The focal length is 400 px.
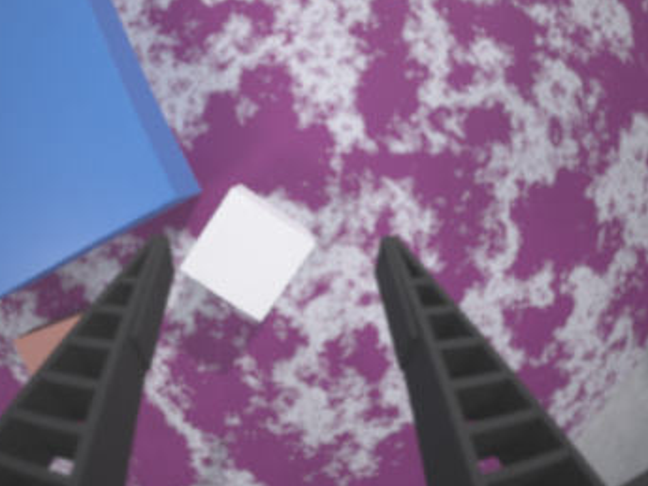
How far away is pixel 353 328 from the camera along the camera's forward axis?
0.738ft

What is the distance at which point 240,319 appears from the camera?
0.711 ft

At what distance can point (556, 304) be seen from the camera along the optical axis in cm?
24.1

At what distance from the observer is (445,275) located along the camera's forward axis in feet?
0.742

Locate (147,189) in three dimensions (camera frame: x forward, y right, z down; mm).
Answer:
(147, -70, -20)

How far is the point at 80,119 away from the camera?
0.138 metres

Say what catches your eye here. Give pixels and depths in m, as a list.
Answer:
- box (32,112): 0.135 m
- cube (249,253): 0.167 m

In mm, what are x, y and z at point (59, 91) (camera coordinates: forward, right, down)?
(135, -114, -61)

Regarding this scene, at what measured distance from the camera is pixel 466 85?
0.208 m

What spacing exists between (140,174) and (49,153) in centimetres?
4.5

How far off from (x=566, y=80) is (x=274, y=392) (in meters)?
0.270

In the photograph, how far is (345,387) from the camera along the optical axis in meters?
0.232

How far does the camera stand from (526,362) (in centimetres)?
24.6

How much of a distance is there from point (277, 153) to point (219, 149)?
3.1 centimetres
